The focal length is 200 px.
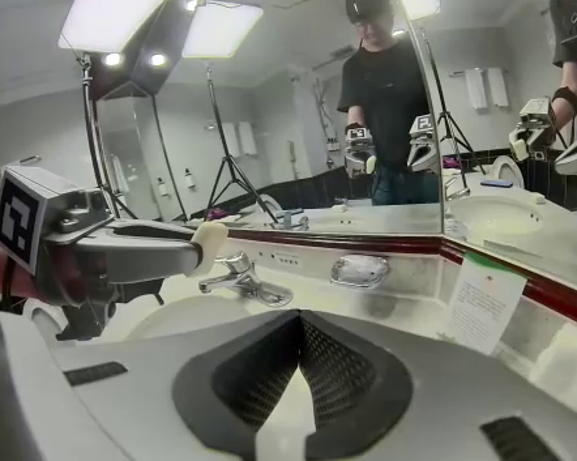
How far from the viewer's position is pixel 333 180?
7.892 ft

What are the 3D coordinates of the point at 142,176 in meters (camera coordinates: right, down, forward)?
(-1.217, -0.415, 1.404)

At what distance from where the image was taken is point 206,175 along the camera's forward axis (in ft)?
5.596

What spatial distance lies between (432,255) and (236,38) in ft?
3.882

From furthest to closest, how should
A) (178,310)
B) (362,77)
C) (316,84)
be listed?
(316,84) → (362,77) → (178,310)

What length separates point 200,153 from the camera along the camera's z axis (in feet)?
5.403

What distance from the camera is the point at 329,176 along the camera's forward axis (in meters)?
2.337

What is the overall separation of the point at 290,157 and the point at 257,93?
2.859ft

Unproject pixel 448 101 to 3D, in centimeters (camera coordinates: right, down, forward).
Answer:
(146.8, -116.4, 123.9)

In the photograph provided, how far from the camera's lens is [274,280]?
21.92 inches

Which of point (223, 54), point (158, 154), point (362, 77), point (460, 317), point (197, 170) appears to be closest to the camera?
point (460, 317)

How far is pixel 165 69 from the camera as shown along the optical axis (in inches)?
38.72

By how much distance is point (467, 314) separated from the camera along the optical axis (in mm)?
198

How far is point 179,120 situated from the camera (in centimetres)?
147.7

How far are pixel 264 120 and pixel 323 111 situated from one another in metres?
0.757

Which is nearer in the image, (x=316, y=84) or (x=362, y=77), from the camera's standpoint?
(x=362, y=77)

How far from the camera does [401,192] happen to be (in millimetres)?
855

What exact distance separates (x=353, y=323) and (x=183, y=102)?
2079 mm

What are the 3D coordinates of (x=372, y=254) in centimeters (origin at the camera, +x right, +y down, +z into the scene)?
(16.3, 4.8, 36.3)

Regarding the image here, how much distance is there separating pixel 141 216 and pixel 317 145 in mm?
1926

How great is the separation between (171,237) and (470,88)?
2.345 meters

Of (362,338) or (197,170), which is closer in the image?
(362,338)

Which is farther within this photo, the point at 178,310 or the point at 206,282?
the point at 178,310
